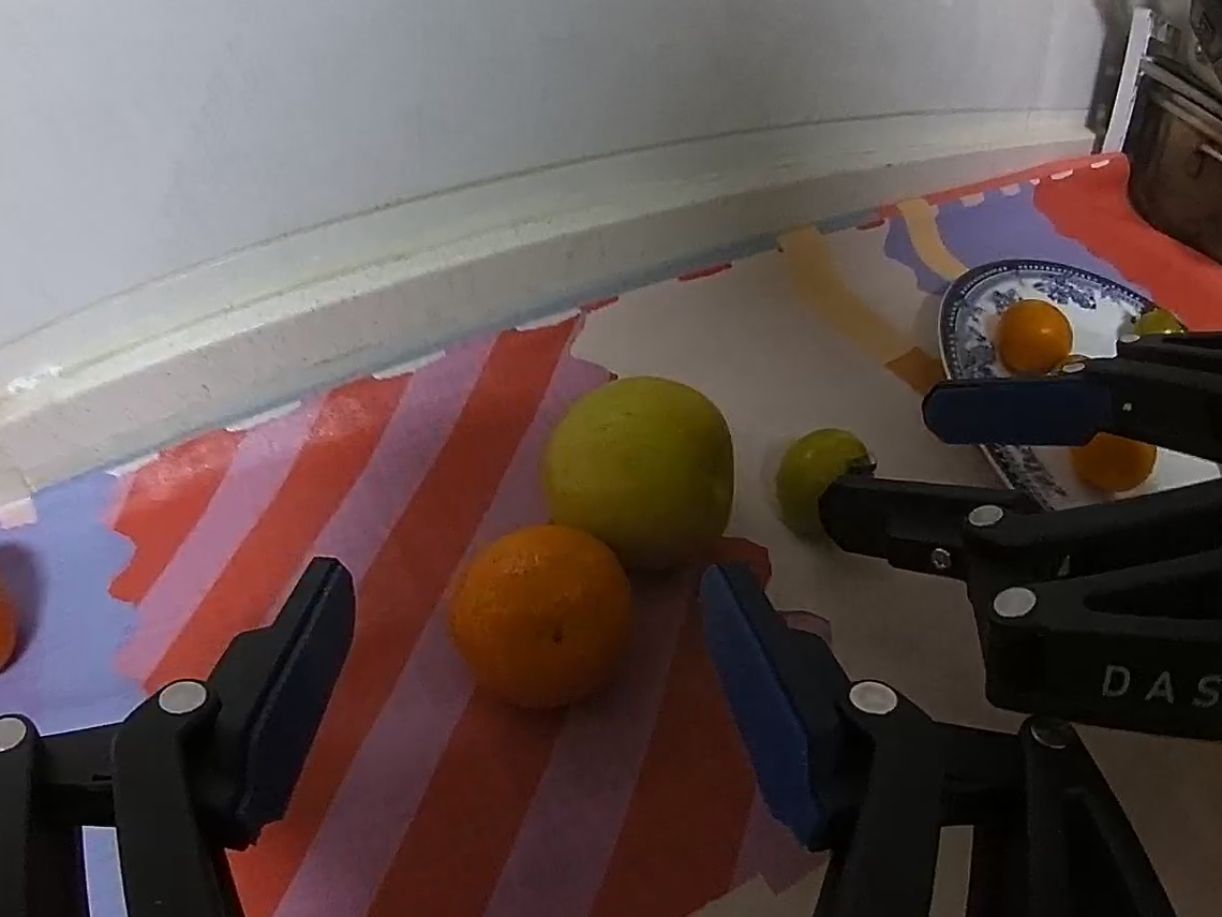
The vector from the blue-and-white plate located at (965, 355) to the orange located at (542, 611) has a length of 0.190 metres.
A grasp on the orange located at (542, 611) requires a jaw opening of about 0.039 metres.
